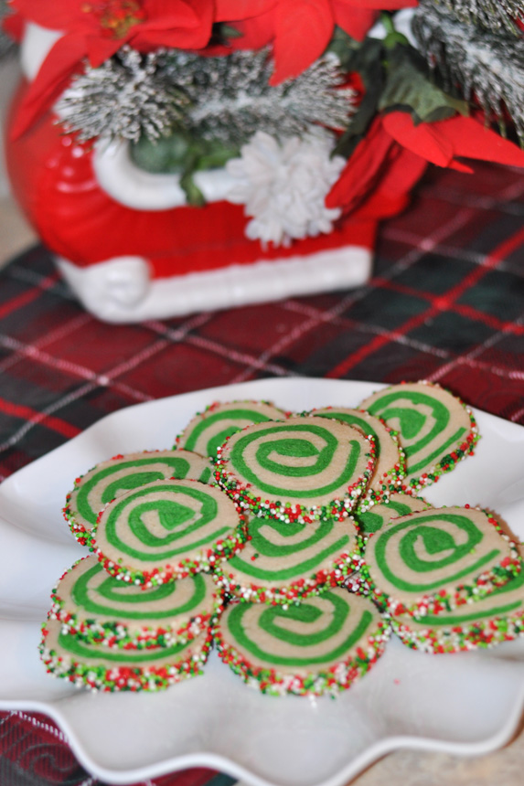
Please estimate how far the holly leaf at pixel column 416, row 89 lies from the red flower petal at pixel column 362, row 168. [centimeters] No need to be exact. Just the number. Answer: 4
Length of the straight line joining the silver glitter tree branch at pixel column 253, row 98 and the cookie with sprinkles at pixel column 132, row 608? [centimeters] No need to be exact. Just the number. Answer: 24
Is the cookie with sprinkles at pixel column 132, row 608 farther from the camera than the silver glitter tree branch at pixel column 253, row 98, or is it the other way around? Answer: silver glitter tree branch
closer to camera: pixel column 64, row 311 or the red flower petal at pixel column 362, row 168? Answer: red flower petal at pixel column 362, row 168
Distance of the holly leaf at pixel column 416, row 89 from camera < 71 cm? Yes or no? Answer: yes
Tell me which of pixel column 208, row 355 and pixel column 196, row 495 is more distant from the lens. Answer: pixel column 208, row 355
